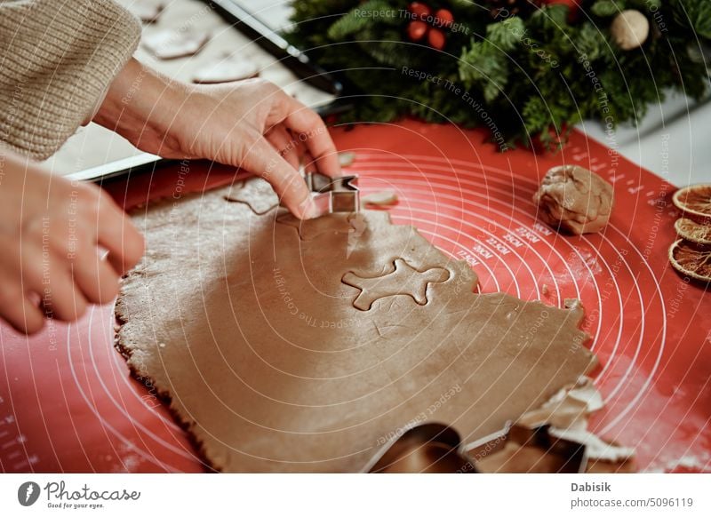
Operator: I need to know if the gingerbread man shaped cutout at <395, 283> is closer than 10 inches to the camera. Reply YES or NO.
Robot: NO.
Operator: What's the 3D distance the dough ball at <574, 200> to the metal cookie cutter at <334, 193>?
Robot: 7.1 inches.
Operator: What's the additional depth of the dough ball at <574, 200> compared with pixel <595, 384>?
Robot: 3.5 inches.
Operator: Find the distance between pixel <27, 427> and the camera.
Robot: 22.3 inches.
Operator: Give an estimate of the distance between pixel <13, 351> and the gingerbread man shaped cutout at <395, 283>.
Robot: 10.2 inches.
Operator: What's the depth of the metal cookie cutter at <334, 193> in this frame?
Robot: 27.9 inches.
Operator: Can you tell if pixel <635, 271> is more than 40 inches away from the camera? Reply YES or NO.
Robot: NO.
